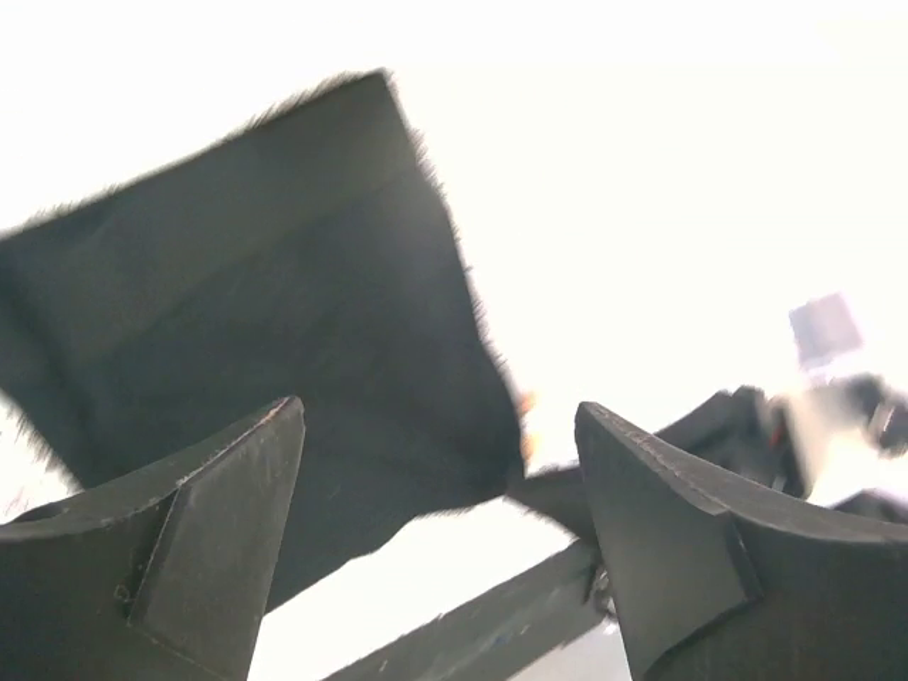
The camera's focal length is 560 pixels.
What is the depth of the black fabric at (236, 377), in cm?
23.2
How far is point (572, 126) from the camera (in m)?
0.308
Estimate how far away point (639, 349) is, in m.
0.432
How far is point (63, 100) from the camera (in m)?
0.168
